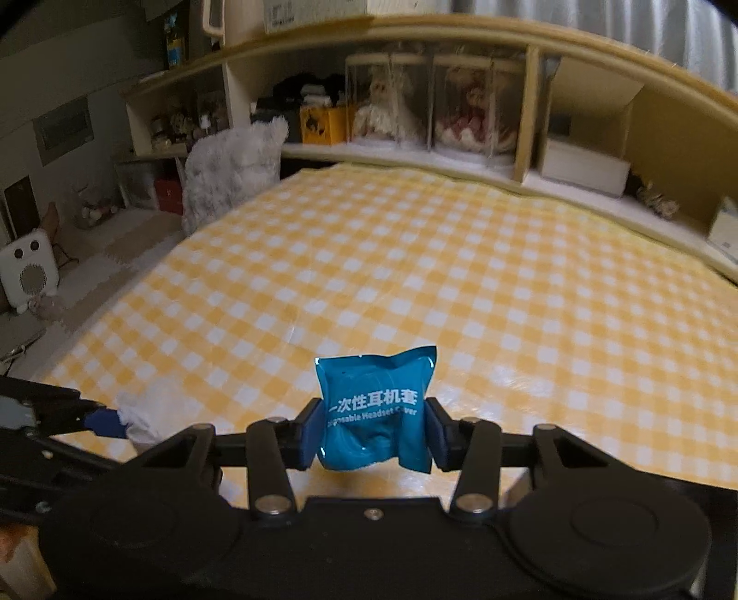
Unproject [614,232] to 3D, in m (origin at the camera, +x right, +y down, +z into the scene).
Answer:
(0.377, -0.140, 0.438)

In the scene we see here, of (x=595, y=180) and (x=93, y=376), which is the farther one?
(x=595, y=180)

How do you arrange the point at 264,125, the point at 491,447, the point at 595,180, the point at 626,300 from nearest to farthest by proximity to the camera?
the point at 491,447 < the point at 626,300 < the point at 595,180 < the point at 264,125

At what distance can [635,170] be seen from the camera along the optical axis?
21.06 inches

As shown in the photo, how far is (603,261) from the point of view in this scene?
1.300ft

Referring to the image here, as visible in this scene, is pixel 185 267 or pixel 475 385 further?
pixel 185 267

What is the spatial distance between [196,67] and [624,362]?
109.7 centimetres

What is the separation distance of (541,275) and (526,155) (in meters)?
0.245

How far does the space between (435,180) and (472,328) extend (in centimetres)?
33.7

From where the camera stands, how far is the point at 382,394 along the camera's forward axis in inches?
5.14

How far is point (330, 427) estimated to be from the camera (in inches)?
5.16

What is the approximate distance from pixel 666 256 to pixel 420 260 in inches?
16.35

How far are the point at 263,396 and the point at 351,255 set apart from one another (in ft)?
0.677

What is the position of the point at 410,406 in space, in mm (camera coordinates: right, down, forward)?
(13, 32, 126)

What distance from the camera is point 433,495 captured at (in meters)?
0.224

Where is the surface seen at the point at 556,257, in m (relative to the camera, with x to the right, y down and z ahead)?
(0.233, -0.082, 0.397)

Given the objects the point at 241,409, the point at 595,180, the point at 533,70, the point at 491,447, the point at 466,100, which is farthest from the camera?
the point at 466,100

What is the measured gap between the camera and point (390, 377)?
5.26 inches

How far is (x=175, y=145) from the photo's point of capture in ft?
3.140

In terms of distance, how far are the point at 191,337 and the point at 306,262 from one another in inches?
6.35

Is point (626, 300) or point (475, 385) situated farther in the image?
point (626, 300)

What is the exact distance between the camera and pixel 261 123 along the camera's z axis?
25.30 inches

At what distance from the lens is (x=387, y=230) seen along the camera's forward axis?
0.447 meters
